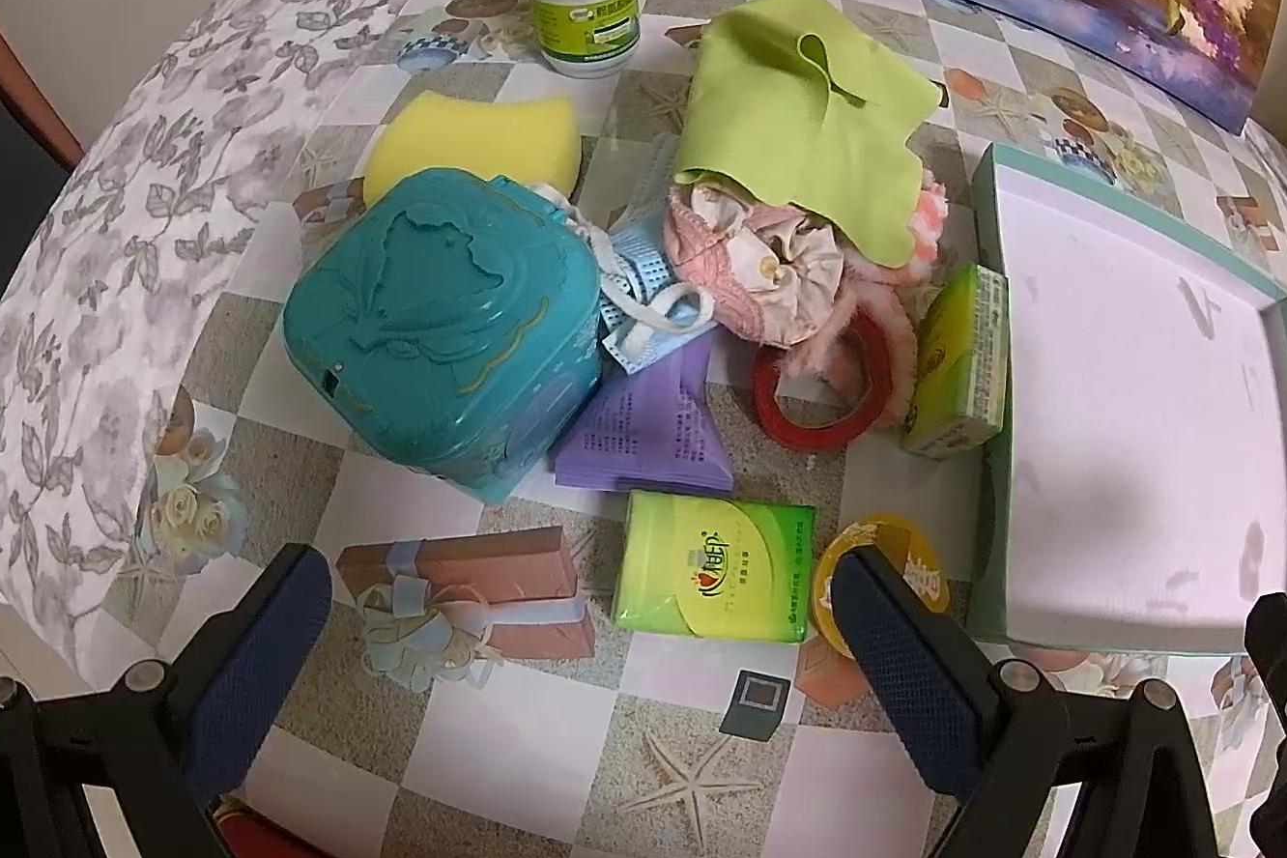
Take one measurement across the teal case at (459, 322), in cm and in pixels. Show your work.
Physical size ≈ 7.9 cm
Opposite edges: (361, 437), (556, 209)
Size in the image = √((556 − 361)² + (437 − 209)²) = 300 px
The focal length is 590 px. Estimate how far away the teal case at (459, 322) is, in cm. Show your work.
Distance from the camera = focal length × physical size / size in the image = 590 × 7.9 / 300 = 15.5 cm
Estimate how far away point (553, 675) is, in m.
0.188
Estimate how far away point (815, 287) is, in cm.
17.2
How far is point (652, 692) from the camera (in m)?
0.181
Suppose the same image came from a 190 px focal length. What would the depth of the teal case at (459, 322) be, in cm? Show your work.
Distance from the camera = focal length × physical size / size in the image = 190 × 7.9 / 300 = 5.0 cm
